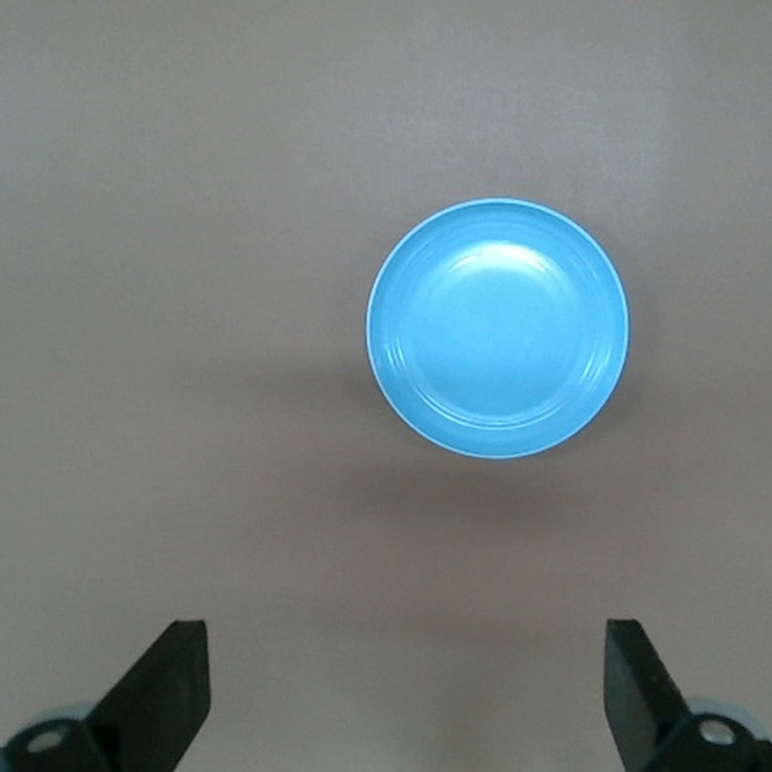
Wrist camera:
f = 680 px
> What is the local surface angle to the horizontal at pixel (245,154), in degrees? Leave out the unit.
0
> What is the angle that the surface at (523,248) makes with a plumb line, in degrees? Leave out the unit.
84
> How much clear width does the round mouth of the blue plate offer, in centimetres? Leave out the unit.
18.5
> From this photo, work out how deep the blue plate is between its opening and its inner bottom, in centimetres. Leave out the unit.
1.7
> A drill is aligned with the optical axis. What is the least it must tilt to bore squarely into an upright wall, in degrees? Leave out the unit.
76
